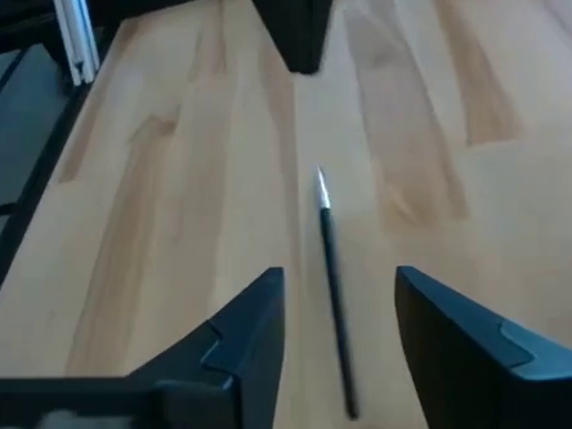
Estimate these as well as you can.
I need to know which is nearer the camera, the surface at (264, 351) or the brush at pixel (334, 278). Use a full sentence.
The surface at (264, 351) and the brush at pixel (334, 278) differ in depth, and the closer of them is the surface at (264, 351).
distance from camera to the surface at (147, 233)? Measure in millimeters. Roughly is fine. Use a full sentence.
From the viewpoint of this photo, the surface at (147, 233) is 254 mm away.
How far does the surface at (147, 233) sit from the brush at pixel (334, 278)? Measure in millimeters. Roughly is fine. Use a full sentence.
Between the brush at pixel (334, 278) and the surface at (147, 233), the distance is 120 mm.
